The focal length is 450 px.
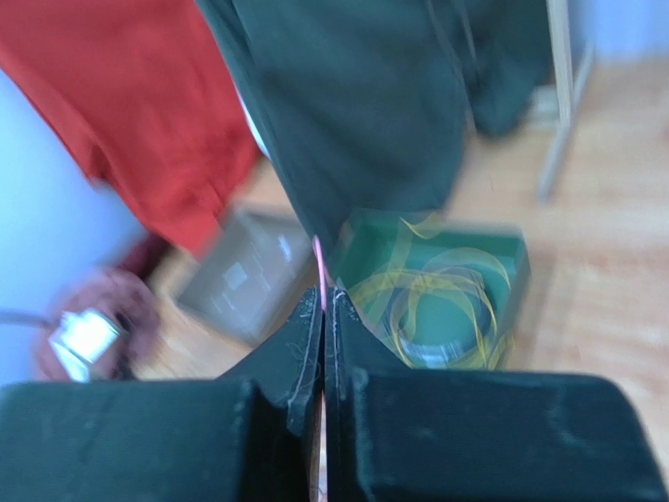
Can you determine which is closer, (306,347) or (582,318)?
(306,347)

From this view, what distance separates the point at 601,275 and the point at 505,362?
133 mm

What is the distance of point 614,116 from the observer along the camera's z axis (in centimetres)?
56.7

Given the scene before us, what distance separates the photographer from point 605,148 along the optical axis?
544mm

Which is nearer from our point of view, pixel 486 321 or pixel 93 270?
pixel 486 321

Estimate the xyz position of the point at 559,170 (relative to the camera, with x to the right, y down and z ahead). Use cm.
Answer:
(27.4, -9.8, 55.2)

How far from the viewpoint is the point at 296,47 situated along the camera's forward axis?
0.421m

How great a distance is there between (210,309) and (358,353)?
62.0cm

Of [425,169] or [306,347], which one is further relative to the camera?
[425,169]

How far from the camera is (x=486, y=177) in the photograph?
0.601 m

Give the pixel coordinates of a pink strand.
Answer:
(321, 275)

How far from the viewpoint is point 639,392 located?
378mm

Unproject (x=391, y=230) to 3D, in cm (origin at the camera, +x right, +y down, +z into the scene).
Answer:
(7.0, -2.5, 55.3)

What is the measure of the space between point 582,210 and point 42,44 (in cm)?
77.5

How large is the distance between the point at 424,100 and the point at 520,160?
15.7cm

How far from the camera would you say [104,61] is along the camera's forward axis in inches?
27.61

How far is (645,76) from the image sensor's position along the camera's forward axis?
0.585 meters

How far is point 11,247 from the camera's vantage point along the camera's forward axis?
695 mm
